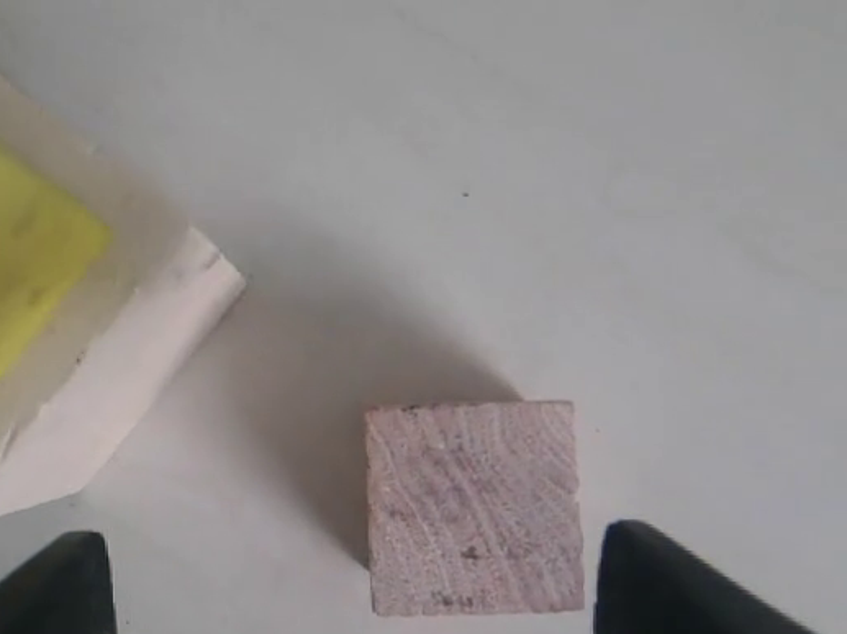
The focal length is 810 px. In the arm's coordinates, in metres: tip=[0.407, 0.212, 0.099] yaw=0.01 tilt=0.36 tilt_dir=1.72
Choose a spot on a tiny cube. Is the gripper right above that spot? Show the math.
Tiny cube: pixel (474, 528)
Where the gripper would land: (361, 504)
Gap right in the picture ≈ 0.027 m
Gap up in the picture ≈ -0.004 m
Picture right, in the arm's axes = (cos(yaw), sin(yaw)) = (cos(0.01), sin(0.01)) = (1.000, 0.010)
Picture up, in the arm's axes = (-sin(yaw), cos(yaw)) = (-0.010, 1.000)
Move = gap right × picture right + gap up × picture up = 0.027 × (1.000, 0.010) + (-0.004) × (-0.010, 1.000) = (0.027, -0.004) m
Target = tip + move = (0.407, 0.212) + (0.027, -0.004) = (0.434, 0.208) m
Distance to move = √(0.027² + (-0.004)²) = 0.027 m
Lined up (within 0.02 m)? 0.027 ≥ 0.02, so no
